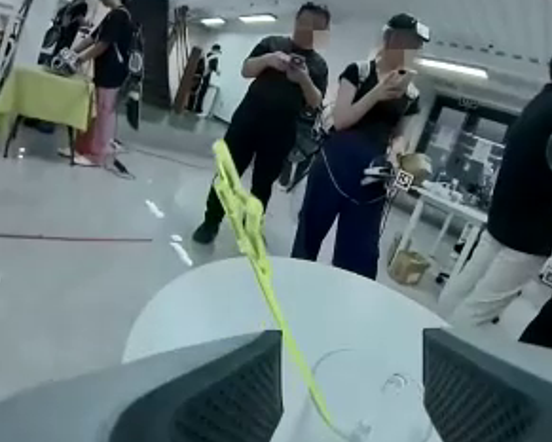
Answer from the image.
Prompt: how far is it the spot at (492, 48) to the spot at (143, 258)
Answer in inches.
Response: Around 181.4 in

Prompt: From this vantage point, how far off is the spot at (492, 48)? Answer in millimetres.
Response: Around 2764 mm

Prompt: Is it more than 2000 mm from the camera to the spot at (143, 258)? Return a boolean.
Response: False

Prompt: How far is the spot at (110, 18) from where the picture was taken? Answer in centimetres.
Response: Around 182.6 cm

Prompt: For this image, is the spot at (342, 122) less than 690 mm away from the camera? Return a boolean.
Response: False

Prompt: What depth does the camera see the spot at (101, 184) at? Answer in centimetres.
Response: Around 223.3 cm

